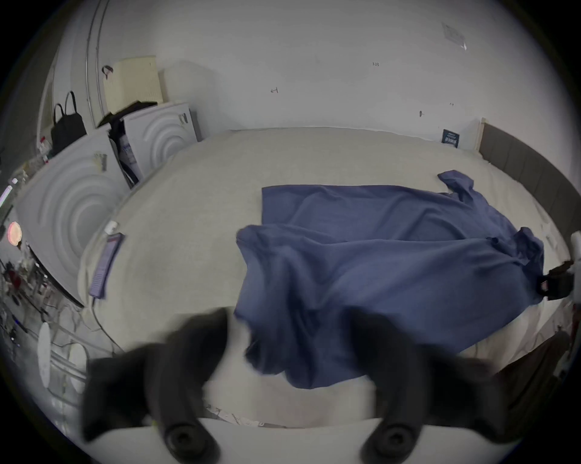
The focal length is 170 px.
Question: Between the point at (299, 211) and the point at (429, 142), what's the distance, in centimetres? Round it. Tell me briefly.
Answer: Best guess: 107 cm.

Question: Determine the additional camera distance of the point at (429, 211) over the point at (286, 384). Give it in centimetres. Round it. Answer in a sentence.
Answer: It's 12 cm farther away.

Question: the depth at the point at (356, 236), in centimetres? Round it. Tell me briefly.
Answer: Somewhere near 21 cm.

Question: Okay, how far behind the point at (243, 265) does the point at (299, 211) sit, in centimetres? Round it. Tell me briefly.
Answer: By about 5 cm.

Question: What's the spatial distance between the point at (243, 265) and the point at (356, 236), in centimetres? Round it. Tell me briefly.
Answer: 15 cm or so.

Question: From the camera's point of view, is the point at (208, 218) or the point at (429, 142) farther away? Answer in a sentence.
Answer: My answer is the point at (429, 142).

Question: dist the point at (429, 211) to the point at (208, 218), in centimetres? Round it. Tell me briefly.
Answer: Looks like 39 cm.

